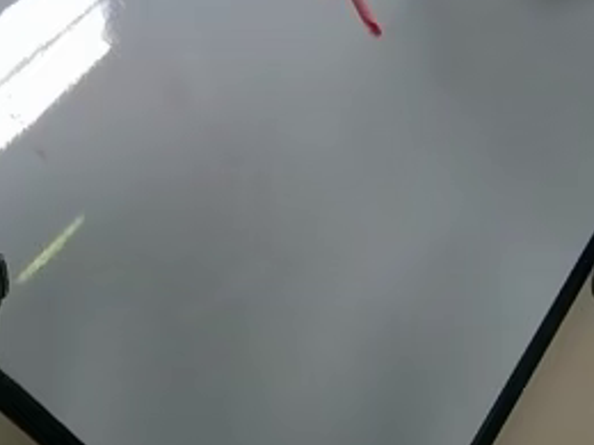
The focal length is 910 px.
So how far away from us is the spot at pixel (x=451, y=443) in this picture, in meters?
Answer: approximately 0.194 meters
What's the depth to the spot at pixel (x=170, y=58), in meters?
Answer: approximately 0.175 meters
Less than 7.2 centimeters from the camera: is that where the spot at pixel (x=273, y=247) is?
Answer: no
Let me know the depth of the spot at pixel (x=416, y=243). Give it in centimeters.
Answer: approximately 19.8 centimeters
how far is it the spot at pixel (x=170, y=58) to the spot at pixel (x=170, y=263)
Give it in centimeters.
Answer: approximately 4.1 centimeters
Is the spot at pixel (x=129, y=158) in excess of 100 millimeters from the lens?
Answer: yes
